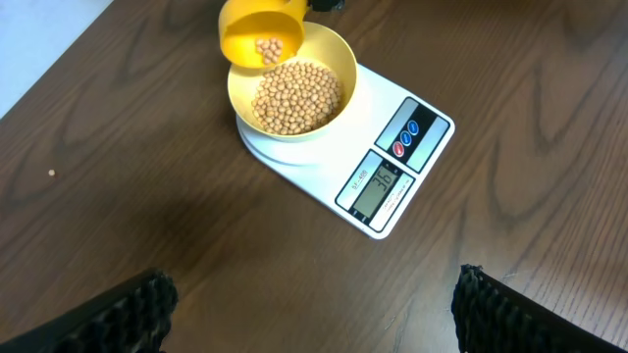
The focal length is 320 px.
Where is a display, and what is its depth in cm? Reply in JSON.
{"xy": [385, 177], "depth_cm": 32.0}
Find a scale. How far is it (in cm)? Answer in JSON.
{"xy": [360, 168], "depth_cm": 32.1}
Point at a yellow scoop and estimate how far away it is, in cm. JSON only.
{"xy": [253, 20], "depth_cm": 23.8}
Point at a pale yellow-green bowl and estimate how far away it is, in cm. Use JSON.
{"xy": [326, 50], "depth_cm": 31.6}
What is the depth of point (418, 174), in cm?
32.1
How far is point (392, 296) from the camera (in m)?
0.303
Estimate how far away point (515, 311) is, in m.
0.074
